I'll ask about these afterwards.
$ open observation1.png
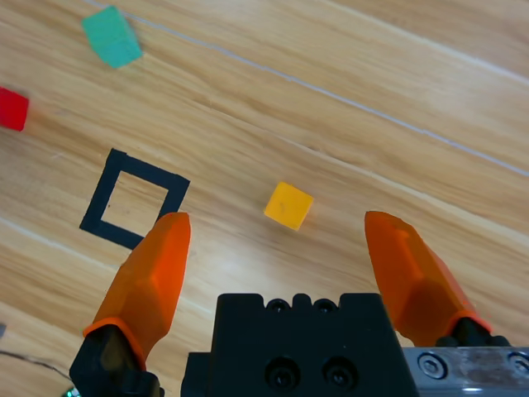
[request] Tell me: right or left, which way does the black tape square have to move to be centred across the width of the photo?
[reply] right
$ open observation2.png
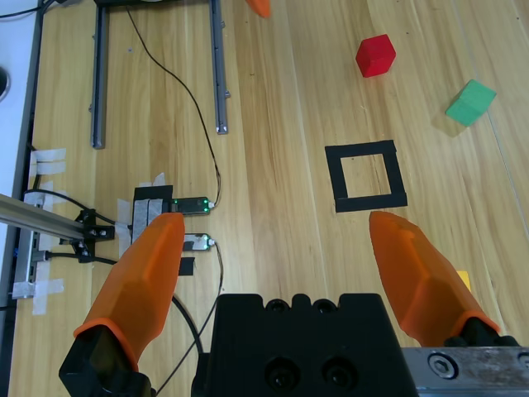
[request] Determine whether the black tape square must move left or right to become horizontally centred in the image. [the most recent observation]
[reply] left
